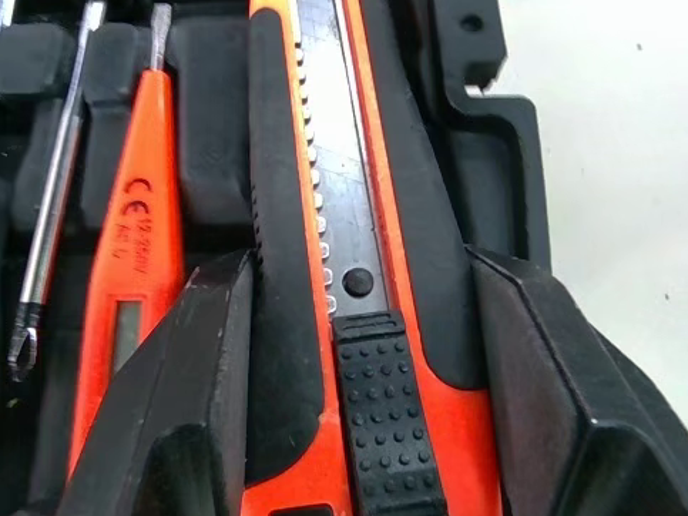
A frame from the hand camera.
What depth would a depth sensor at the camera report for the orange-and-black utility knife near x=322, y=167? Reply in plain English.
The camera is 10.7 centimeters from the orange-and-black utility knife near x=322, y=167.

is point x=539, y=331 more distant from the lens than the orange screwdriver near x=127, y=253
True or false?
False.

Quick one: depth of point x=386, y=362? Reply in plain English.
I'd estimate 9.2 centimeters.

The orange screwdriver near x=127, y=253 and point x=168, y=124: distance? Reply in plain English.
2.7 centimeters

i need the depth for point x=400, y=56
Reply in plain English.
Roughly 11.8 centimeters.

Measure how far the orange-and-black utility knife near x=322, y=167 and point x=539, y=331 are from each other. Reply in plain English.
5.1 centimeters or so.

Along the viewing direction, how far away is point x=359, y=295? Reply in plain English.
9.9 centimeters or so.

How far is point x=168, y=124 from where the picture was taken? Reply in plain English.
I'd estimate 10.5 centimeters.

